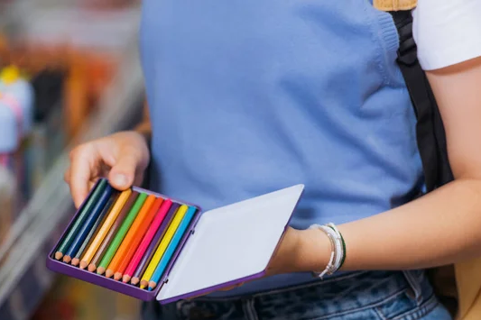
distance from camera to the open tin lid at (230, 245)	90.1 cm
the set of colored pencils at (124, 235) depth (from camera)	97.7 cm
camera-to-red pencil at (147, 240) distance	97.1 cm
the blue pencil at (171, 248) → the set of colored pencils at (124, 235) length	4.8 cm
